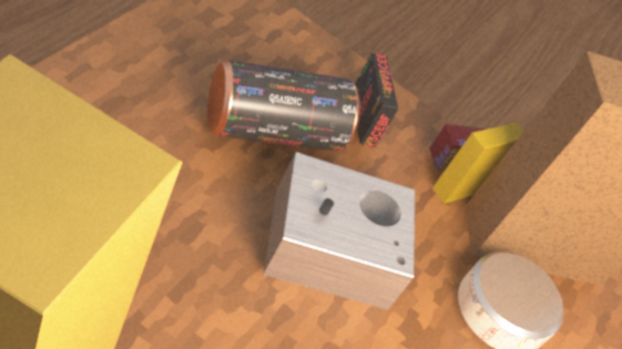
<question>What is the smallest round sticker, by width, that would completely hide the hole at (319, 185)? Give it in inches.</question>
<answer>0.5</answer>
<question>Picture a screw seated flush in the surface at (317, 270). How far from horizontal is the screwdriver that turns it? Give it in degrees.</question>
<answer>0</answer>
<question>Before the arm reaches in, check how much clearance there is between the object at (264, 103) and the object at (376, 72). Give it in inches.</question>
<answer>1.0</answer>
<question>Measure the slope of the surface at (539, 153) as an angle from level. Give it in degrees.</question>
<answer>90</answer>
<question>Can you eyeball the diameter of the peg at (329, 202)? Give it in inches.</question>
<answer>0.3</answer>
